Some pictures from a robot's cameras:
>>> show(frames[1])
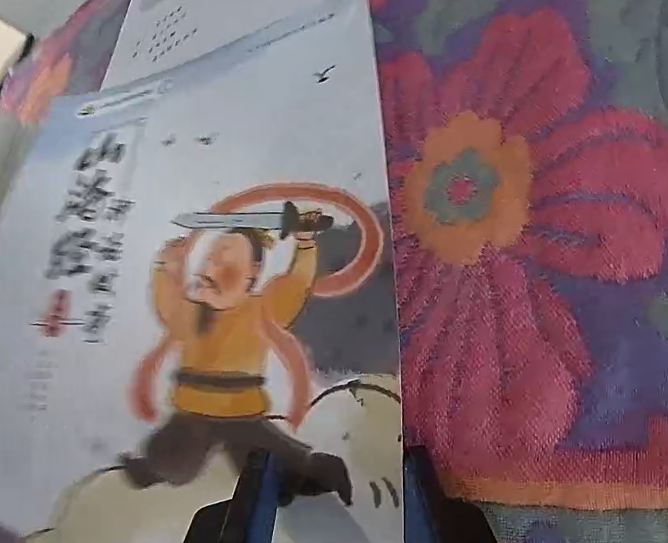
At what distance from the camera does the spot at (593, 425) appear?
9.3 centimeters
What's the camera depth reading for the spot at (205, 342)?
15.0 centimeters
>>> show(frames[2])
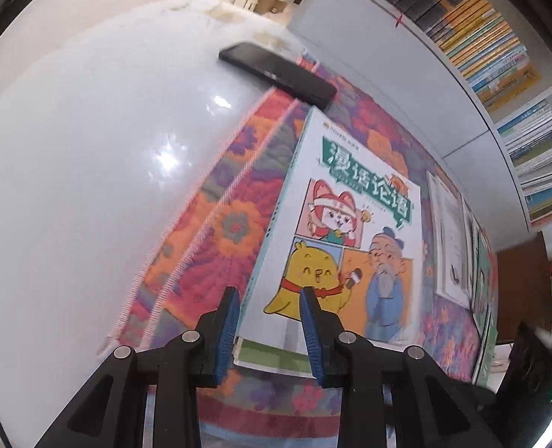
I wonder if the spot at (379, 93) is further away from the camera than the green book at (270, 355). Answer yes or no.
yes
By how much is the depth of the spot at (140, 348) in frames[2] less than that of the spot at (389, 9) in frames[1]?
5.6 centimeters
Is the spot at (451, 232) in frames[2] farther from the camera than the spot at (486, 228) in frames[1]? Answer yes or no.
yes
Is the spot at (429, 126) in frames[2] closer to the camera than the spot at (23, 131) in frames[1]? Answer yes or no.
no
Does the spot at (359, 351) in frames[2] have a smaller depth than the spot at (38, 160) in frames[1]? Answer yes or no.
yes
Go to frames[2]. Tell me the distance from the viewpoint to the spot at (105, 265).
12.4 centimeters
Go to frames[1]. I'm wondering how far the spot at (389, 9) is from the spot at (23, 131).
28.8 centimeters
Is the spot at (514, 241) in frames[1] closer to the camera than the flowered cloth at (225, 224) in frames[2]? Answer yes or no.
yes
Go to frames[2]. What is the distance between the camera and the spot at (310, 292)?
11.1 centimeters
